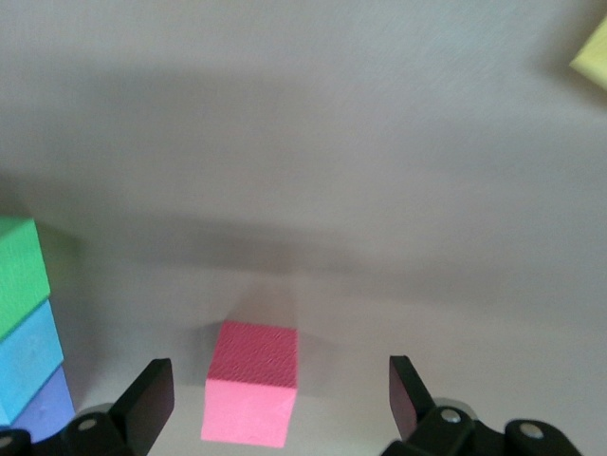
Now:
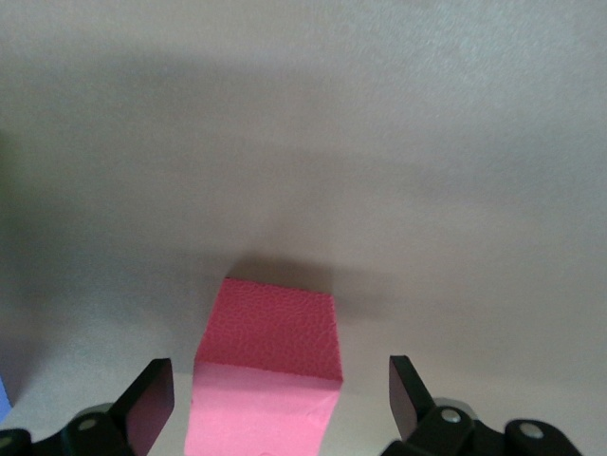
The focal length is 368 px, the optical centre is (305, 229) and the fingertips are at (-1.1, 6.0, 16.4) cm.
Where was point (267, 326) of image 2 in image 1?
[252, 354]
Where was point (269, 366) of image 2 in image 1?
[252, 381]
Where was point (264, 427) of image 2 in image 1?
[250, 419]
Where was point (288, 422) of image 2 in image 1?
[266, 415]
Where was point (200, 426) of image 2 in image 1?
[211, 419]
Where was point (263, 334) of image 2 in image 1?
[249, 360]
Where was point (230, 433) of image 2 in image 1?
[230, 424]
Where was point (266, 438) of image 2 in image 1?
[253, 426]
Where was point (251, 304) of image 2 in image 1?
[242, 339]
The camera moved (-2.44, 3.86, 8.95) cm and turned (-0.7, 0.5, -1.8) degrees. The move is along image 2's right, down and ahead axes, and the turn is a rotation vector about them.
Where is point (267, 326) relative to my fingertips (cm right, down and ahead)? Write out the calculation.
In image 1: (252, 354)
Lens distortion: small
With the camera's turn undone = (252, 354) rotated by (0.7, -0.5, 1.8) degrees = (245, 347)
Parallax in x = 245 − 267 = -22 px
Pixels from centre = 245 − 305 = -60 px
Depth = (focal length × move right − pixels from centre × move ahead) ÷ parallax = (368 × (-2.44) − (-60) × 8.95) ÷ (-22) = (-897.92 − (-537)) ÷ (-22) = -360.92 ÷ (-22) = 16.4 cm
Right of the camera = (x − centre x) × depth ÷ focal length = (267 − 305) × 16.4 ÷ 368 = -1.7 cm
Down from the camera = (y − centre y) × depth ÷ focal length = (326 − 229) × 16.4 ÷ 368 = 4.3 cm
From the fingertips = (right, down, depth) − fingertips = (-1.7, 4.3, 16.4) − (-1.1, 6.0, 16.4) = (-0.6, -1.7, 0.0) cm
Is that point where the fingertips would close? maybe
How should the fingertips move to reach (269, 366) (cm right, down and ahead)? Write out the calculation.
In image 1: (252, 381)
Lens distortion: small
With the camera's turn undone = (252, 381) rotated by (0.7, -0.5, 1.8) degrees = (244, 374)
Parallax in x = 244 − 269 = -25 px
Pixels from centre = 244 − 305 = -61 px
Depth = (focal length × move right − pixels from centre × move ahead) ÷ parallax = (368 × (-2.44) − (-61) × 8.95) ÷ (-25) = (-897.92 − (-545.95)) ÷ (-25) = -351.97 ÷ (-25) = 14.1 cm
Right of the camera = (x − centre x) × depth ÷ focal length = (269 − 305) × 14.1 ÷ 368 = -1.4 cm
Down from the camera = (y − centre y) × depth ÷ focal length = (366 − 229) × 14.1 ÷ 368 = 5.2 cm
From the fingertips = (right, down, depth) − fingertips = (-1.4, 5.2, 14.1) − (-1.1, 6.0, 16.4) = (-0.3, -0.8, -2.3) cm
Is that point where the fingertips would close? yes
